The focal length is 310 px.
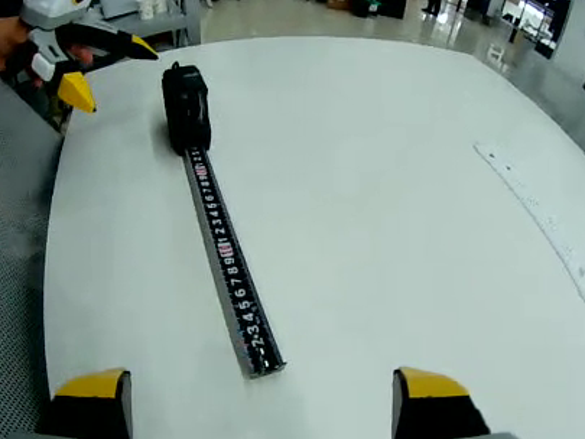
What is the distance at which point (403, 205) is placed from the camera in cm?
31.3

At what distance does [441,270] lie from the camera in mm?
267

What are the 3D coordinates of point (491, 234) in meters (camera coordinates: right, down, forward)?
(0.238, 0.015, 0.308)

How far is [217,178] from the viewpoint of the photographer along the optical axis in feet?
1.001

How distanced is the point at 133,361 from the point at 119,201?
164 millimetres

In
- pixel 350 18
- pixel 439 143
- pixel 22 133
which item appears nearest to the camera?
pixel 22 133

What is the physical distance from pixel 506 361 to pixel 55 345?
1.303ft

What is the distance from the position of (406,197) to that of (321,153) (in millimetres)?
109

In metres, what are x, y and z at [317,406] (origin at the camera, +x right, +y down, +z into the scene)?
(0.020, 0.129, 0.184)

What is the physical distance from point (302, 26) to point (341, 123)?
3151mm

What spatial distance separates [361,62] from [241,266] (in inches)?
20.45

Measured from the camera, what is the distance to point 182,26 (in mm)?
869

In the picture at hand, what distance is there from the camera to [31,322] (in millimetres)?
184

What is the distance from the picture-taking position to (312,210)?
0.293 m

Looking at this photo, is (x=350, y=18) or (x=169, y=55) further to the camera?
(x=350, y=18)

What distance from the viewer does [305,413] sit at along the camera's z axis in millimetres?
180

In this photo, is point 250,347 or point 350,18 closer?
point 250,347

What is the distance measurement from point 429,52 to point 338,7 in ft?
12.440

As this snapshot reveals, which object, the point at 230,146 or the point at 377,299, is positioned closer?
the point at 377,299

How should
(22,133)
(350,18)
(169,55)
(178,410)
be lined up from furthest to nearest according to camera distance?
1. (350,18)
2. (169,55)
3. (22,133)
4. (178,410)

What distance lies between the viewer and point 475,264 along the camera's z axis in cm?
27.7

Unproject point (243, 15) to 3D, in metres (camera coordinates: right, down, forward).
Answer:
(-0.526, -2.458, 3.034)

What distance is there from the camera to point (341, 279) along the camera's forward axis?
0.250m
